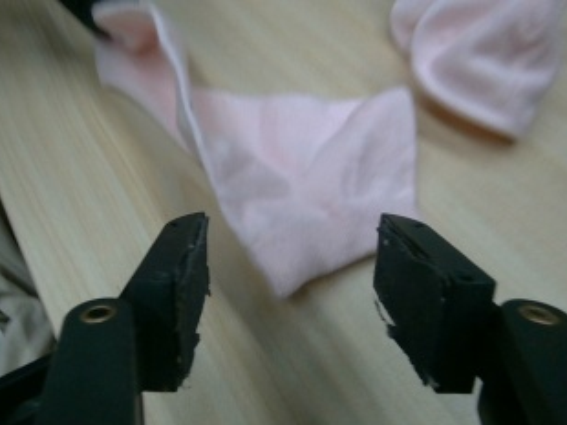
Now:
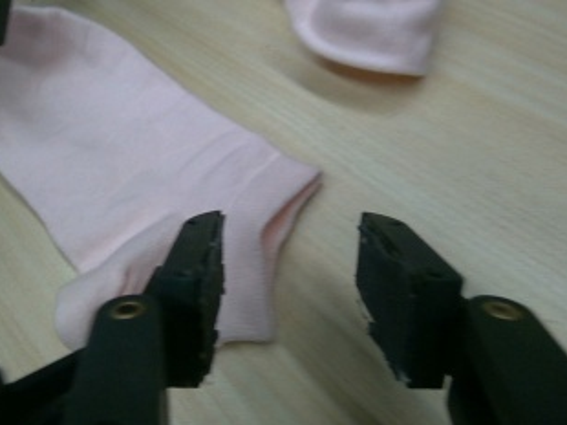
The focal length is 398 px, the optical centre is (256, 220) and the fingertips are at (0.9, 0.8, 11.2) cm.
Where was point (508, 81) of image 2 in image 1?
out of view
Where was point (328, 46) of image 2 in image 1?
[444, 91]
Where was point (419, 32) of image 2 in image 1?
[530, 103]
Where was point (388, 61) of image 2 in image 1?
[498, 119]
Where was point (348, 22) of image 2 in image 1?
[469, 76]
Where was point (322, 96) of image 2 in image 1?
[421, 134]
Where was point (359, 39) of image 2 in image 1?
[475, 93]
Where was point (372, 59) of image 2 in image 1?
[484, 113]
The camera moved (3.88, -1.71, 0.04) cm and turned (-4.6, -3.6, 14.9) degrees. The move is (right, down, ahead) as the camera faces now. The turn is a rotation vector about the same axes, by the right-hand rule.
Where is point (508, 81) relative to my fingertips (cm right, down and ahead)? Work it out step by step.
Match in image 1: out of view, so can't triangulate
Depth by eye ≈ 14.0 cm
Right of the camera = (x - centre x) * depth / focal length = (508 - 256) * 14.0 / 398 = 8.9 cm
Down from the camera = (y - centre y) * depth / focal length = (81 - 220) * 14.0 / 398 = -4.9 cm
Offset = (right, down, depth) - fingertips = (8.9, -4.9, 14.0) - (0.9, 0.8, 11.2) = (8.0, -5.7, 2.8) cm
Would closing now pinch that exact spot? no
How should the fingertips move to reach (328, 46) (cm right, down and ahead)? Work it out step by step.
Match in image 1: (444, 91)
Lens distortion: small
Corrected for the turn = (444, 91) rotated by (4.6, 3.6, -14.9) degrees = (436, -1)
Parallax in x = 436 - 328 = 108 px
Pixels from centre = 436 - 256 = 180 px
Depth = (focal length * move right - pixels from centre * move ahead) / parallax = (398 * 3.88 - 180 * 0.04) / 108 = (1544.24 - 7.2) / 108 = 1537.04 / 108 = 14.2 cm
Right of the camera = (x - centre x) * depth / focal length = (328 - 256) * 14.2 / 398 = 2.6 cm
Down from the camera = (y - centre y) * depth / focal length = (46 - 220) * 14.2 / 398 = -6.2 cm
Offset = (right, down, depth) - fingertips = (2.6, -6.2, 14.2) - (0.9, 0.8, 11.2) = (1.7, -7.0, 3.0) cm
Would closing now pinch that exact spot? no
